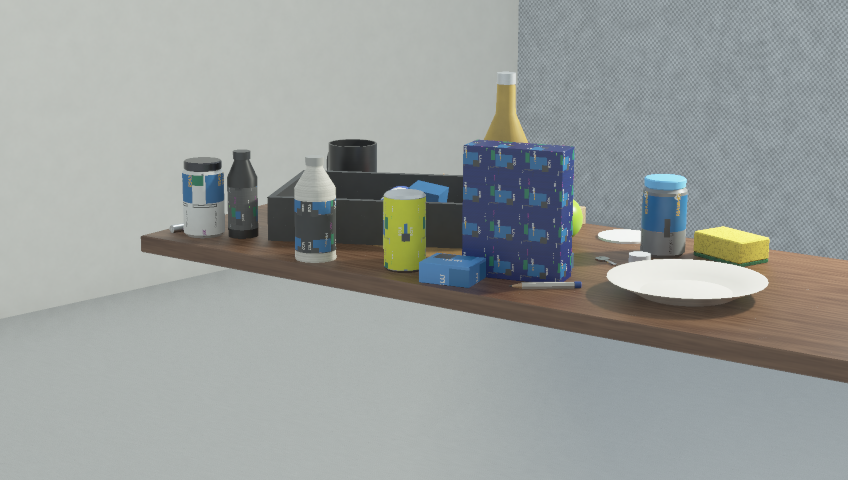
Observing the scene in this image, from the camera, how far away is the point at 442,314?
516.8cm

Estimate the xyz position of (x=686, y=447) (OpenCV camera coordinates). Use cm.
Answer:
(67.2, 53.1, 395.7)

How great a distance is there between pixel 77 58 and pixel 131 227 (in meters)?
0.635

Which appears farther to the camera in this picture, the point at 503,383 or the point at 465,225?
the point at 503,383

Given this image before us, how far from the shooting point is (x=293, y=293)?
542.4cm

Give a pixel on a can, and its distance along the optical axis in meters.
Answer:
(404, 230), 2.384 meters

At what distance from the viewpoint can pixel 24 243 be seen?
5112 millimetres

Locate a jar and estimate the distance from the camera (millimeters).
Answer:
[664,215], 2484 millimeters

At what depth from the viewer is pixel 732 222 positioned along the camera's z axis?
240.86 inches

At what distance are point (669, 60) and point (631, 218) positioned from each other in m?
0.692

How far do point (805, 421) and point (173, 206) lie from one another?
2442mm

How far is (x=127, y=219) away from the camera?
5.396m

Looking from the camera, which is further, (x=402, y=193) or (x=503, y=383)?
(x=503, y=383)

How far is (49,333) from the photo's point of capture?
493.0 centimetres

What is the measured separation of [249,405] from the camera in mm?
4260

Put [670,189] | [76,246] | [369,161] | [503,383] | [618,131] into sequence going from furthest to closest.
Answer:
[618,131]
[76,246]
[503,383]
[369,161]
[670,189]

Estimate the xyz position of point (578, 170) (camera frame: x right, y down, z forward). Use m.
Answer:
(0.662, -0.298, 6.622)

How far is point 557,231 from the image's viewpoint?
2317mm

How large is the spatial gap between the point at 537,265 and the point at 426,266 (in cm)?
16.8
